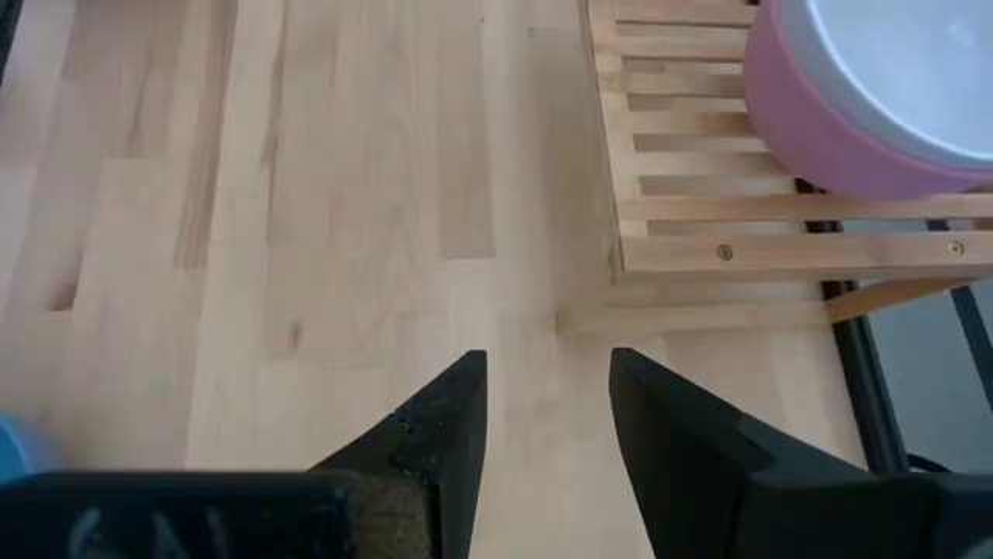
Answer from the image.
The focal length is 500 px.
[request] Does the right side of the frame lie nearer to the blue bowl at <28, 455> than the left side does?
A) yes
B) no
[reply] B
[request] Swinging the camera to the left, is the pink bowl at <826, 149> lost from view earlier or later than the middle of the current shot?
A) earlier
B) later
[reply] A
